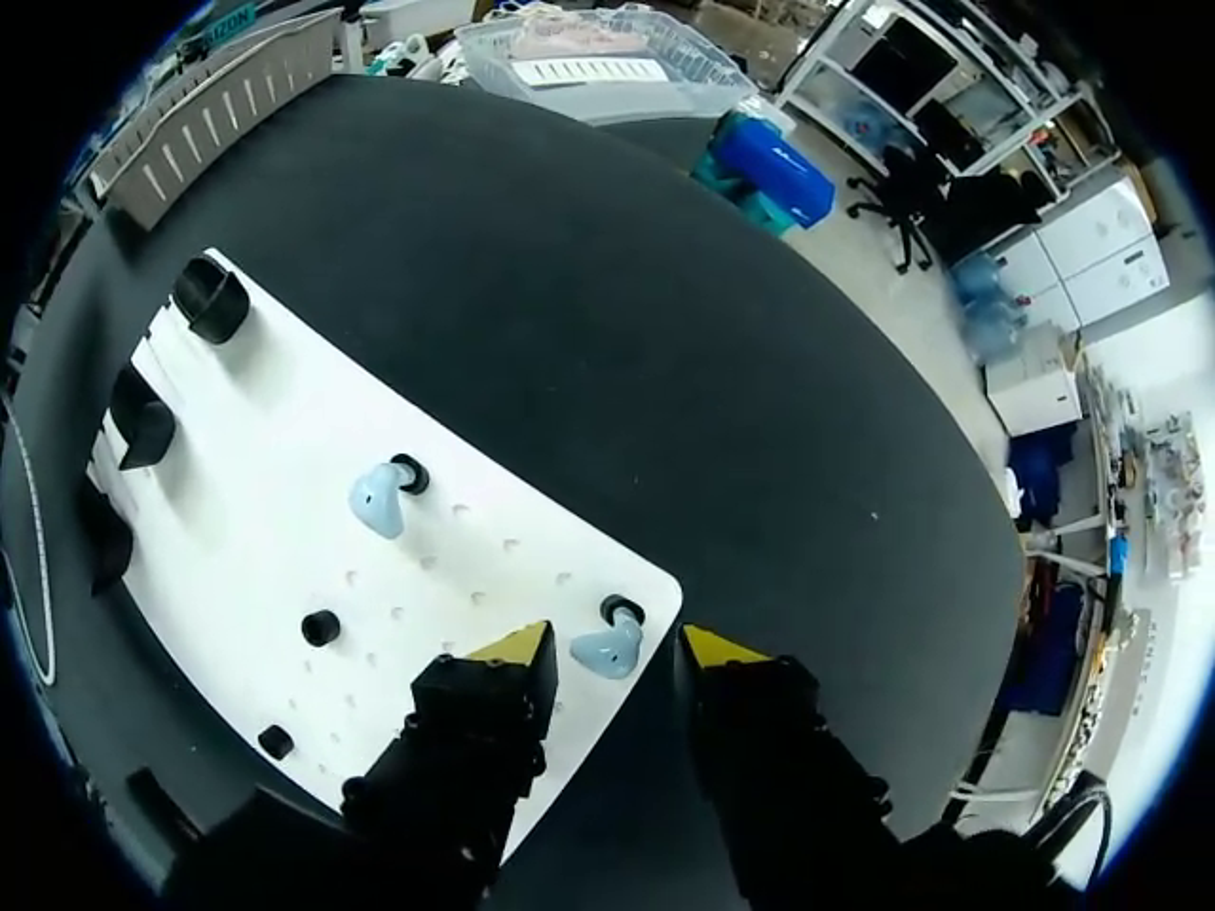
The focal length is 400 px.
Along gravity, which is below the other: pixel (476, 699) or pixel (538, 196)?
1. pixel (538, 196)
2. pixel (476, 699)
1
